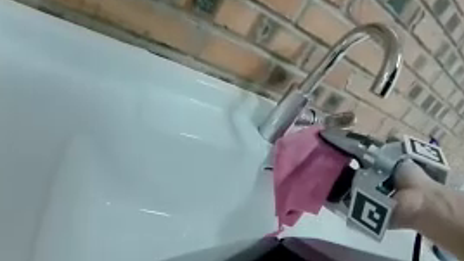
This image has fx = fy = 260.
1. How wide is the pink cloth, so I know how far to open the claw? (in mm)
Approx. 93 millimetres
